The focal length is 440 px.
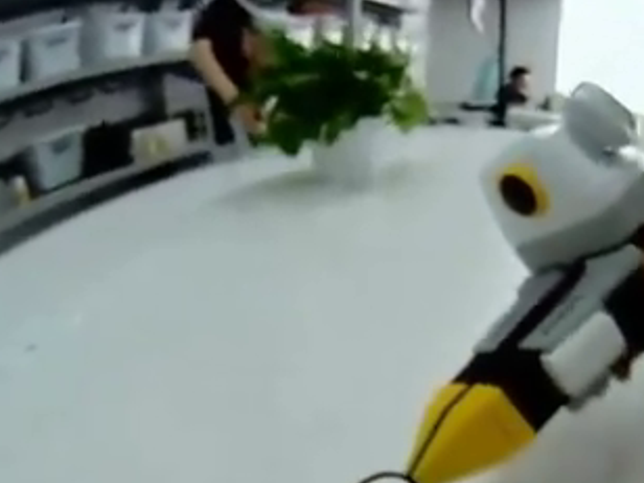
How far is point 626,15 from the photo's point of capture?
11.770 feet

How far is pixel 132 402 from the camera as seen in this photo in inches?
11.98

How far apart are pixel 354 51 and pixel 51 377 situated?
699mm

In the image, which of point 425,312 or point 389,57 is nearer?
point 425,312

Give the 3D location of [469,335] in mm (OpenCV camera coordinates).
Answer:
(117, 73, 334)

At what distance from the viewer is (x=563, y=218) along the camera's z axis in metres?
0.174

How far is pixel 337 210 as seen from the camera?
702 mm

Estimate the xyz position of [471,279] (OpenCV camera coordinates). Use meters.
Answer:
(0.150, 0.036, 0.429)

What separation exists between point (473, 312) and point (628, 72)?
4.924 metres

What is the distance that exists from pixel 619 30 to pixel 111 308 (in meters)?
5.214

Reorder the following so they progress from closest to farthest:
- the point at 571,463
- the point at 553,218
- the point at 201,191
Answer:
the point at 553,218 < the point at 571,463 < the point at 201,191

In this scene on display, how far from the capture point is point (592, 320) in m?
0.138

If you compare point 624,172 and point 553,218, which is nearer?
point 624,172

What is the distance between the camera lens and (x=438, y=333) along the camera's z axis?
0.342 metres

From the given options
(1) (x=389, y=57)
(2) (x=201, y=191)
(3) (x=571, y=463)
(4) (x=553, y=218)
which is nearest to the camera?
(4) (x=553, y=218)

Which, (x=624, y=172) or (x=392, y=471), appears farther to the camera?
(x=392, y=471)

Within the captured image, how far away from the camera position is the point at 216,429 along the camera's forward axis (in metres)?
0.267

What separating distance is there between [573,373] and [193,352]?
304 mm

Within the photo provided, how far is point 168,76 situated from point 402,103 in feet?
7.533

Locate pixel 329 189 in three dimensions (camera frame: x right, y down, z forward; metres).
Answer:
(0.012, -0.099, 0.841)

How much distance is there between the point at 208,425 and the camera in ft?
0.892

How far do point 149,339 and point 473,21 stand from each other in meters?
1.969

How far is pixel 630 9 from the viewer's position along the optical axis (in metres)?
3.540
